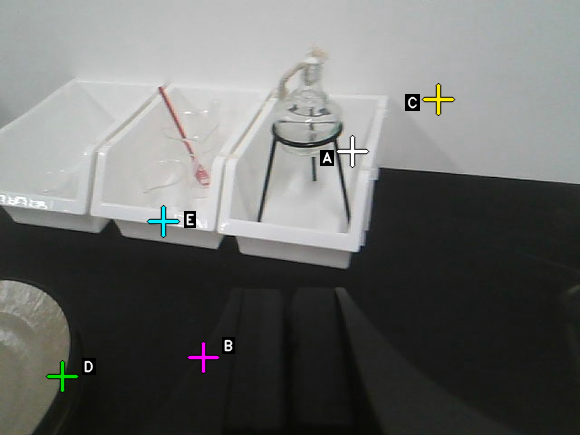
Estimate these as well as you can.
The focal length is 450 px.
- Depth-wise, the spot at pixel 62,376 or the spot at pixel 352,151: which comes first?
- The spot at pixel 62,376.
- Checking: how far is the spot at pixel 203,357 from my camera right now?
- 3.4 inches.
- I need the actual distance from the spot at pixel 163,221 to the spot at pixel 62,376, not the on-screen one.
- 7.7 inches.
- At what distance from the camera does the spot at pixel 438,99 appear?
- 22.8 inches.
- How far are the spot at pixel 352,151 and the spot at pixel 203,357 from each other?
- 20.7 inches.
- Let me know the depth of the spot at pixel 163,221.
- 19.8 inches.
